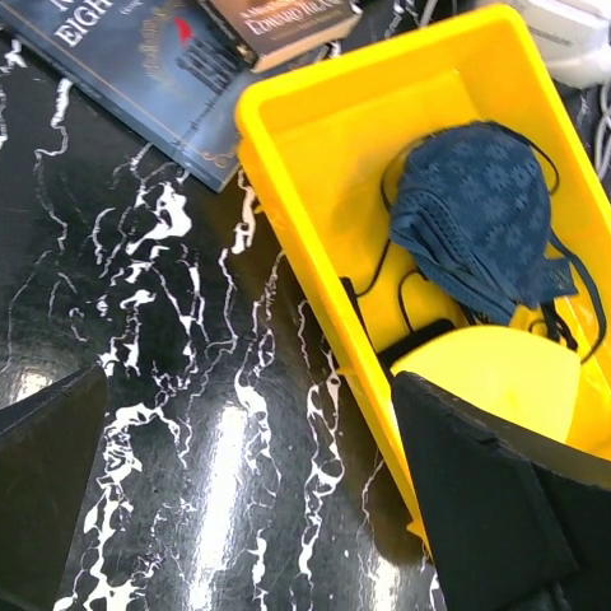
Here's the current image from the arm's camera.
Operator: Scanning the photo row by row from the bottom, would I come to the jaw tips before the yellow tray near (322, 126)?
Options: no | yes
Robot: yes
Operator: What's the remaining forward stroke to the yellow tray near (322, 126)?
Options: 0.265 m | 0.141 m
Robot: 0.265 m
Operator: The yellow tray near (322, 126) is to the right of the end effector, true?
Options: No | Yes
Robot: Yes
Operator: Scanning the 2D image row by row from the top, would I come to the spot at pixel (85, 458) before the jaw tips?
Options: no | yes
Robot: no
